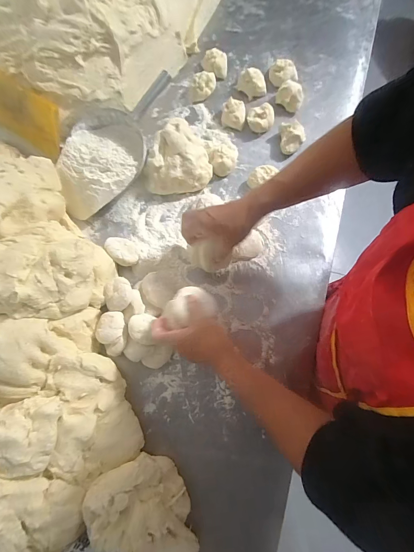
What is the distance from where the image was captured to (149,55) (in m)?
0.649

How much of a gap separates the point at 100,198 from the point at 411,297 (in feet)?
1.675

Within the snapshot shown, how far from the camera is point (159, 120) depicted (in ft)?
2.216

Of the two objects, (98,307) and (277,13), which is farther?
(277,13)

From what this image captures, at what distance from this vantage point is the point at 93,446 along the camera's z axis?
424 mm

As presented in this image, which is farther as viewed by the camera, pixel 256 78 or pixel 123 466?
pixel 256 78

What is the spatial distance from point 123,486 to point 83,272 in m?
0.325

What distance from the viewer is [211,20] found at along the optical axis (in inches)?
29.40

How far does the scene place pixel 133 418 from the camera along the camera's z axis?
18.42 inches

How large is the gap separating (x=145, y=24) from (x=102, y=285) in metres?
0.481

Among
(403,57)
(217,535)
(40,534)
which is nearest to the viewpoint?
(40,534)

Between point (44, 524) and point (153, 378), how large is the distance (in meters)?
0.245

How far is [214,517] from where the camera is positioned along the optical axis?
0.446 meters

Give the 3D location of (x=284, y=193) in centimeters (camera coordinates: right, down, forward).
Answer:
(10.7, -10.8, 43.6)

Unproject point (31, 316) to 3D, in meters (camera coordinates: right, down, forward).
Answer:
(-0.267, 0.067, 0.463)

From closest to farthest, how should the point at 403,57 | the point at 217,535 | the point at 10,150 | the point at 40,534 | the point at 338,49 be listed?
1. the point at 40,534
2. the point at 217,535
3. the point at 10,150
4. the point at 338,49
5. the point at 403,57

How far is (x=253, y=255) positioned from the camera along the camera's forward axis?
0.576 m

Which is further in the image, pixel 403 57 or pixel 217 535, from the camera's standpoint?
pixel 403 57

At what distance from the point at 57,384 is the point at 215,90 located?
0.641 metres

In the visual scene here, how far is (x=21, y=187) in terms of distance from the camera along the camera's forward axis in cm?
52.7

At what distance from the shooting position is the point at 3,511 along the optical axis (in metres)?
0.367

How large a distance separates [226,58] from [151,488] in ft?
2.684

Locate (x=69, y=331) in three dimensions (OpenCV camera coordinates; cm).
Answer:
(-22.1, 9.5, 48.6)
